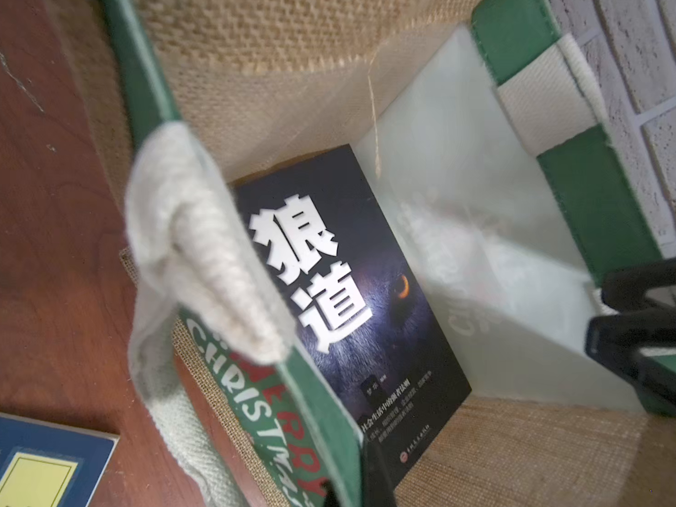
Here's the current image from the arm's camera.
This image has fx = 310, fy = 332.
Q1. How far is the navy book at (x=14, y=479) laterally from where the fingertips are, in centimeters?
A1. 20.3 cm left

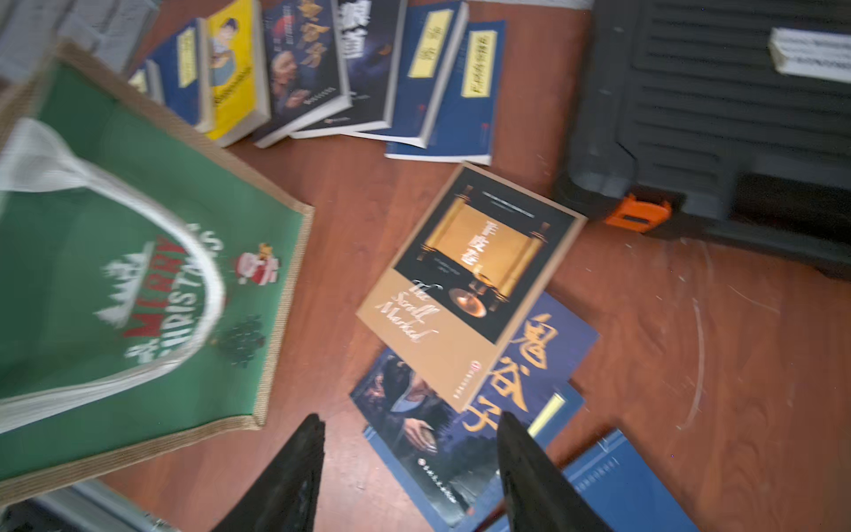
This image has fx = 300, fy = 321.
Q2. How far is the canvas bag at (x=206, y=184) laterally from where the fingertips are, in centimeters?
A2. 18.4 cm left

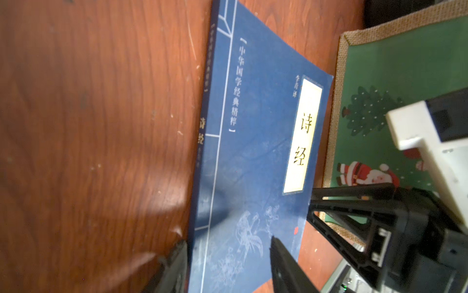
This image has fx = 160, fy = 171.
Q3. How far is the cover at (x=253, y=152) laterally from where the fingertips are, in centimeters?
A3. 1.5 cm right

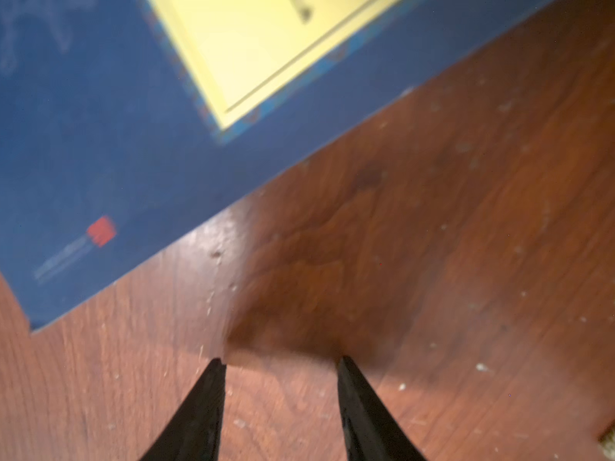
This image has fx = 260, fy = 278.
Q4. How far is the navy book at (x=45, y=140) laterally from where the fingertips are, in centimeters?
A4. 6.6 cm left

